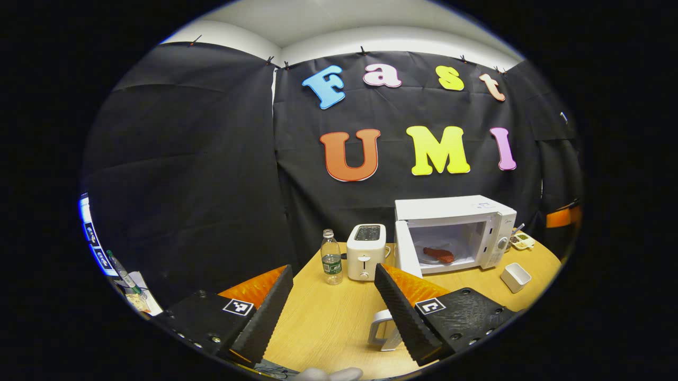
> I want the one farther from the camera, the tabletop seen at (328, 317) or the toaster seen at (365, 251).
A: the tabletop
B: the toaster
B
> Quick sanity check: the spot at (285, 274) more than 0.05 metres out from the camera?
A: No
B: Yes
B
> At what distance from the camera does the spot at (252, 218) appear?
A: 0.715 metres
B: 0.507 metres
A
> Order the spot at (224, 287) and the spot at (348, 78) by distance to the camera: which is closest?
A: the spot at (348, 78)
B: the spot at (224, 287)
B
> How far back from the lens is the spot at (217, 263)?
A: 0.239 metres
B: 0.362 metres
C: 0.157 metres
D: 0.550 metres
D
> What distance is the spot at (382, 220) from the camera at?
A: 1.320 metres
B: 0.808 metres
B
